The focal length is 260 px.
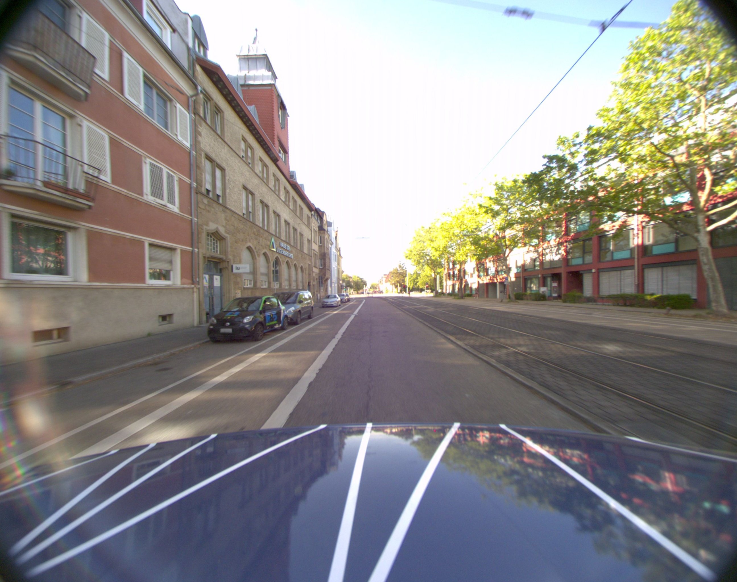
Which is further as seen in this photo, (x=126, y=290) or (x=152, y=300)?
(x=152, y=300)

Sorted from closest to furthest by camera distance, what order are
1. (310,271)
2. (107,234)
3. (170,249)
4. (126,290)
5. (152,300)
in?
(107,234) → (126,290) → (152,300) → (170,249) → (310,271)

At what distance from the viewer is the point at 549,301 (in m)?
27.7

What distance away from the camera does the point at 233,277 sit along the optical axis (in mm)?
15381

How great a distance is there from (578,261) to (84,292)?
1353 inches

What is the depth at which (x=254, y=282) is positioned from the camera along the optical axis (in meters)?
18.6

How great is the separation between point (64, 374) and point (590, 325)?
1700 centimetres

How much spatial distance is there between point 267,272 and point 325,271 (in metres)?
20.1

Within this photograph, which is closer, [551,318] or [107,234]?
[107,234]

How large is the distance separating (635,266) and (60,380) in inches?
1211

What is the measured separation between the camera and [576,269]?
2577 cm

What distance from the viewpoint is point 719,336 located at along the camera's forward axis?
28.0 ft

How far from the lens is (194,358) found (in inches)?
282

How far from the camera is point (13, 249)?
6.45m

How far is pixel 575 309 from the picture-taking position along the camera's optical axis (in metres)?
20.5

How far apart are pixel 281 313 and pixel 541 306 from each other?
23.3 m

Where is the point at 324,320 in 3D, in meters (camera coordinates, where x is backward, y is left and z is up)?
(-15.60, 2.75, -1.59)

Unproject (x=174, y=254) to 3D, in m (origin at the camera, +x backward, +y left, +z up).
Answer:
(-10.86, 8.22, 1.66)

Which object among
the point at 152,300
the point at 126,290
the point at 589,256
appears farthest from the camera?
the point at 589,256

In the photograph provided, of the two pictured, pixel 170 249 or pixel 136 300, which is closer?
pixel 136 300

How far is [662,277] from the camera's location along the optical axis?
18206 millimetres

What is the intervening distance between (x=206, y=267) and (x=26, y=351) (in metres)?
9.56

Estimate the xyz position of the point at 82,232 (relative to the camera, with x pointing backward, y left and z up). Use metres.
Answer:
(-7.34, 8.16, 1.74)
